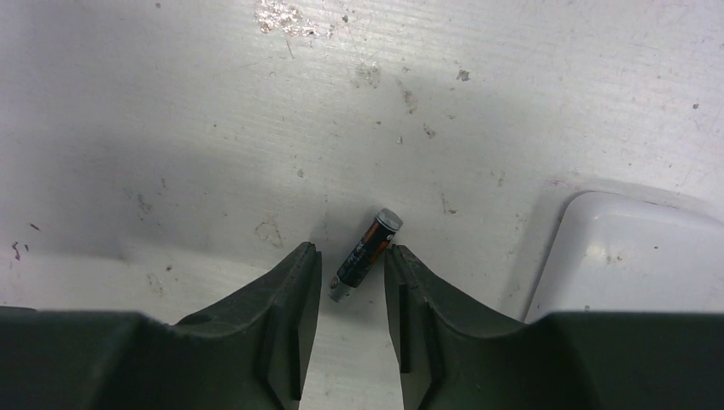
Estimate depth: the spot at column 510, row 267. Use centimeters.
15.0 cm.

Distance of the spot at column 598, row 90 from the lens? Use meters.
0.129 m.

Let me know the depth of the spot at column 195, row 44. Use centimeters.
13.2 cm.

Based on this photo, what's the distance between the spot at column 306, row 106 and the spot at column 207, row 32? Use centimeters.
4.3 cm.

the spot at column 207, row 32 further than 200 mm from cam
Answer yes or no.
No.

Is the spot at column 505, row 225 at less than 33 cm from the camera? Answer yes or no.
Yes.

